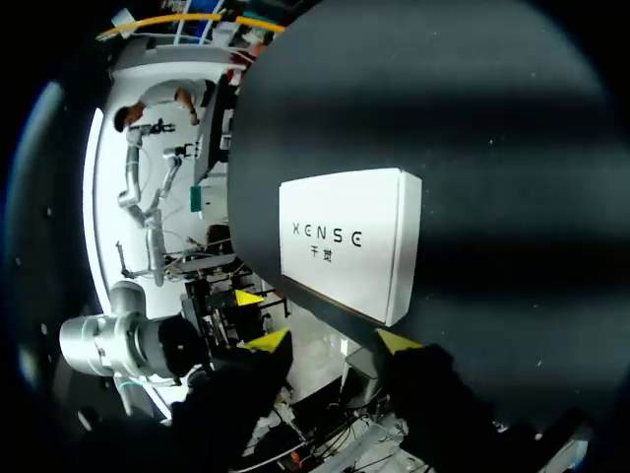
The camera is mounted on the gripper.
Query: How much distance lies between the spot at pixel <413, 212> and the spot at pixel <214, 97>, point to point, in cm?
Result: around 153.7 cm
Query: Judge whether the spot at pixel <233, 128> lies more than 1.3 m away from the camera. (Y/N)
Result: N
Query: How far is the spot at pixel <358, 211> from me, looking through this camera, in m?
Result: around 0.197 m
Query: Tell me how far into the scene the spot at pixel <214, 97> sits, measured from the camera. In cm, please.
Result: around 93.6 cm
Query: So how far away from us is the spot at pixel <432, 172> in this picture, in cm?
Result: around 16.8 cm
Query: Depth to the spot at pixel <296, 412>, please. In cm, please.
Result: around 106.4 cm
